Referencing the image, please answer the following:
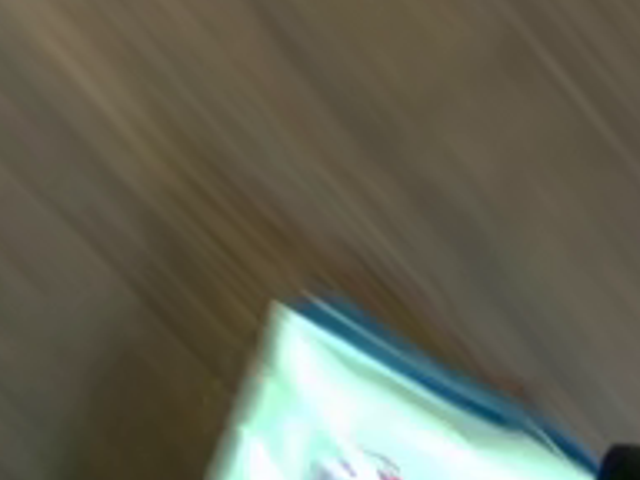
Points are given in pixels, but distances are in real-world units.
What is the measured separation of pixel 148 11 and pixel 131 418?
9.9cm

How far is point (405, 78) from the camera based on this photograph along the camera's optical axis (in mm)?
282

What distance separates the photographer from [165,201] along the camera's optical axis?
261mm

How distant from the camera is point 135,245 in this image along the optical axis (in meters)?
0.26

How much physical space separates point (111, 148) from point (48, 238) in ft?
0.09

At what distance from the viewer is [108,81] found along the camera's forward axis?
24.8cm

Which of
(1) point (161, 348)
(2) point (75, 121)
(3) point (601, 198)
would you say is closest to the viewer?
(2) point (75, 121)

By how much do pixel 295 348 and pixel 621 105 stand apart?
122mm

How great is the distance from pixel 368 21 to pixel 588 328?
4.22 inches

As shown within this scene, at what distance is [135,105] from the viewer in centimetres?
25.3

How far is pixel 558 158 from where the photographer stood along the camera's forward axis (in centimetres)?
30.7

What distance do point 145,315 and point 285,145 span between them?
0.05 metres

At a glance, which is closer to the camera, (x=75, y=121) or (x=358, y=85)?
(x=75, y=121)

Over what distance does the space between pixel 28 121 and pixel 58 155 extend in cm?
1.1

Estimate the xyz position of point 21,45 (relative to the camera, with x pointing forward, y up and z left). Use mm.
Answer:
(237, 44, 67)

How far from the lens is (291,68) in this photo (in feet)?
0.88

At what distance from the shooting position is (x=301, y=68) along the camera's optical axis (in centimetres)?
26.9

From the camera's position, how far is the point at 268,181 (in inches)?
10.70

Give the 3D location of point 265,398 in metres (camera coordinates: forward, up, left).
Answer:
(0.247, -0.035, 0.013)

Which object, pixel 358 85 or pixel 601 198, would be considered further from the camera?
pixel 601 198

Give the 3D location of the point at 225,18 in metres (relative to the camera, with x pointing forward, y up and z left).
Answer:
(0.258, 0.053, 0.022)

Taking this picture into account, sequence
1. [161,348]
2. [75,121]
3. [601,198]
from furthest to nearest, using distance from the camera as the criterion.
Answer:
[601,198]
[161,348]
[75,121]
